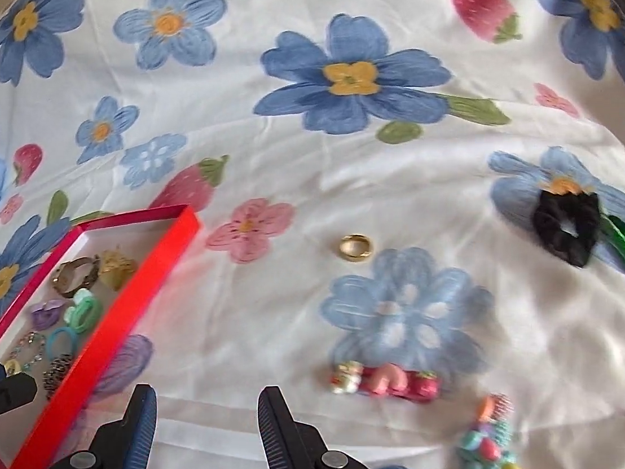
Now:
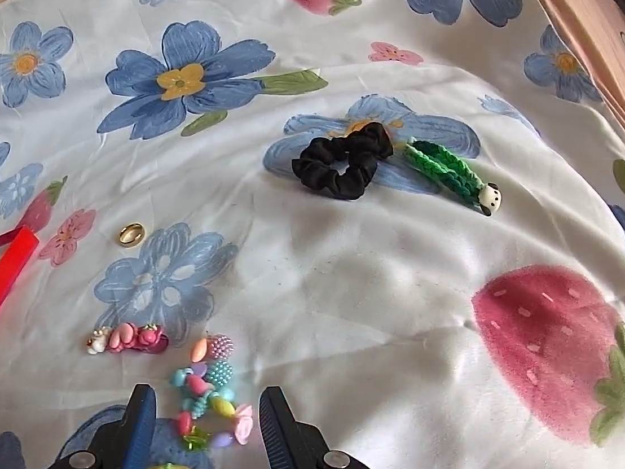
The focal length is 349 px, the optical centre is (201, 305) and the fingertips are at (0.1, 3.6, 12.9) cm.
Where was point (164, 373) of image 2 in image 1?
[443, 431]
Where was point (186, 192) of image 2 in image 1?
[417, 212]
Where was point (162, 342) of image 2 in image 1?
[437, 393]
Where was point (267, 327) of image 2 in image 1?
[537, 390]
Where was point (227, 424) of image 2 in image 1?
out of view
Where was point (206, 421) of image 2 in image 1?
out of view
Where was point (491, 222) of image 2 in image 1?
out of view
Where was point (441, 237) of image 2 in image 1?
out of view
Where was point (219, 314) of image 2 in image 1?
[494, 370]
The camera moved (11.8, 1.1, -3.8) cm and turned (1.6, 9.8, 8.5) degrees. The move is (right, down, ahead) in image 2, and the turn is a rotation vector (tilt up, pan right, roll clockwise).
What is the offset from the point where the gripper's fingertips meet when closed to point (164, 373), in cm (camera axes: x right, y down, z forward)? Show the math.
Match in image 1: (443, 431)
Lens distortion: too large to triangulate
Depth by eye: about 18.3 cm
Right of the camera = (x - centre x) * depth / focal length = (164 - 201) * 18.3 / 349 = -1.9 cm
Down from the camera = (y - centre y) * depth / focal length = (373 - 305) * 18.3 / 349 = 3.6 cm
Offset = (right, down, depth) - fingertips = (-1.9, 3.6, 18.3) - (0.1, 3.6, 12.9) = (-2.0, 0.0, 5.4) cm
Would the fingertips close on that exact spot? no
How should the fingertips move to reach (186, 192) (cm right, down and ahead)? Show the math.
Match in image 1: (417, 212)
Lens distortion: too large to triangulate
Depth by eye: about 27.6 cm
Right of the camera: about -1.3 cm
Down from the camera: about -9.3 cm
Offset = (right, down, depth) - fingertips = (-1.3, -9.3, 27.6) - (0.1, 3.6, 12.9) = (-1.4, -12.9, 14.7) cm
Would the fingertips close on that exact spot? no
